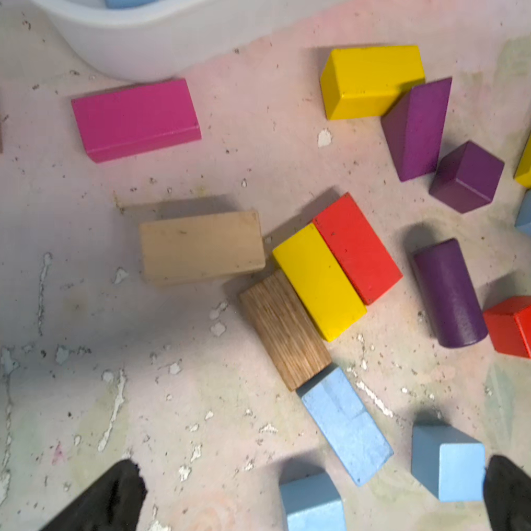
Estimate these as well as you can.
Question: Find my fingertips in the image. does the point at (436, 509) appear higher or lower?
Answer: Lower

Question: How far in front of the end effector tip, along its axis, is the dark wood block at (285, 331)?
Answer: Approx. 9.5 centimeters

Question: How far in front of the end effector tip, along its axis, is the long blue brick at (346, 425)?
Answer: Approx. 7.6 centimeters

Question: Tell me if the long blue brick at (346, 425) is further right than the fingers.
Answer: Yes

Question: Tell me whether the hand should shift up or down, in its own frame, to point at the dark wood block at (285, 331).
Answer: Down

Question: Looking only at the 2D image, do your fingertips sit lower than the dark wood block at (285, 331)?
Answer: Yes

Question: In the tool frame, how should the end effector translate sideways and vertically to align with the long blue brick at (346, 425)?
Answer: 2.0 centimeters right / 7.8 centimeters down

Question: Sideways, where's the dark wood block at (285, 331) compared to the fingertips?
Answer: 1.4 centimeters left

